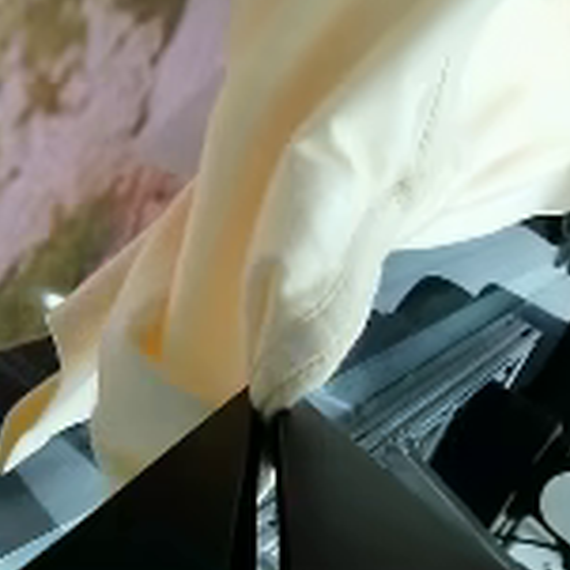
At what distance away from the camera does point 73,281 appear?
0.908ft

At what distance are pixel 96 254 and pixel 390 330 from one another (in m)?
0.294

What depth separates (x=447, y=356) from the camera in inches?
27.19

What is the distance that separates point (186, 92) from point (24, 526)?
16.8 centimetres

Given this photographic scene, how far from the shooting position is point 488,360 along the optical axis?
0.808m

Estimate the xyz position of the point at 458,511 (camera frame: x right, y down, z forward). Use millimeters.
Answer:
(112, 146, 589)

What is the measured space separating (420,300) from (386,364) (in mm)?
45

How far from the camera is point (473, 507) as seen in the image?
75.5cm

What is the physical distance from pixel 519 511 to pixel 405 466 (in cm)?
17.8

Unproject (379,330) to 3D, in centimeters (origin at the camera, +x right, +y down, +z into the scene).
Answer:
(5.5, 2.6, 52.8)

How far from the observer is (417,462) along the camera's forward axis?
0.626 meters

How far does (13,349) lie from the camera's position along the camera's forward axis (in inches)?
10.66

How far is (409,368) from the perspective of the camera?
24.24 inches

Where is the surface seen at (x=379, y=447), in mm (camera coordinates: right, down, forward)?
(65, 112, 627)

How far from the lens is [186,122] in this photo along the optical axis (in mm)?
281

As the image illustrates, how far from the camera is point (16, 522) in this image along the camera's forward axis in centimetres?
32.1

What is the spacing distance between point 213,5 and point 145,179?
5.6 centimetres
